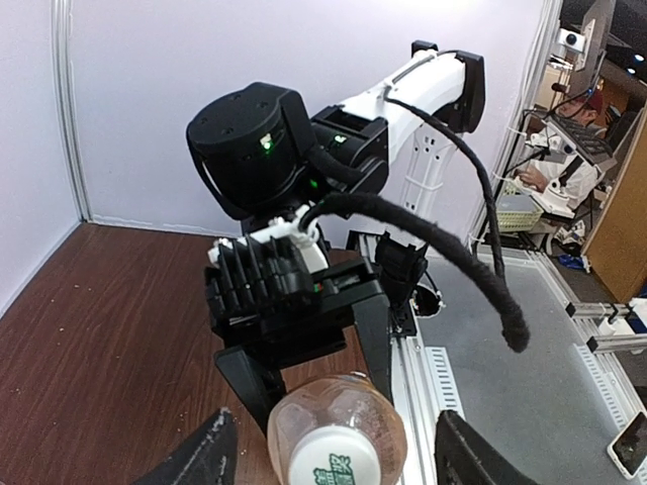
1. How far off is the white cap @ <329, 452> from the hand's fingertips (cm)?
roughly 1.0 cm
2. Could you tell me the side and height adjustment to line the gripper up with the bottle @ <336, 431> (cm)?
0.0 cm to the left / 0.7 cm down
